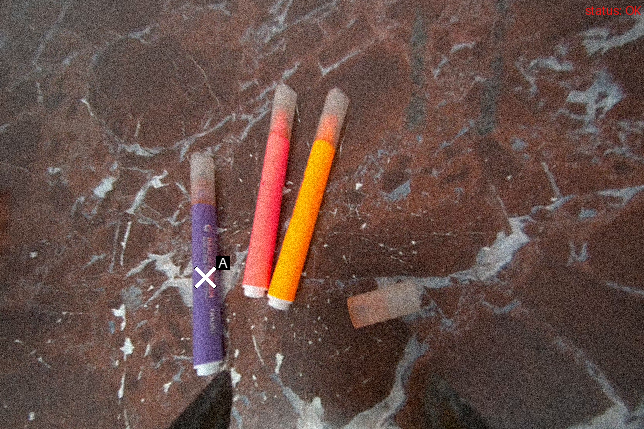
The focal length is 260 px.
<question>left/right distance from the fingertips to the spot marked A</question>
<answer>left by 7.0 cm</answer>
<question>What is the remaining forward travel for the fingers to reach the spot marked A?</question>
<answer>~7.1 cm</answer>
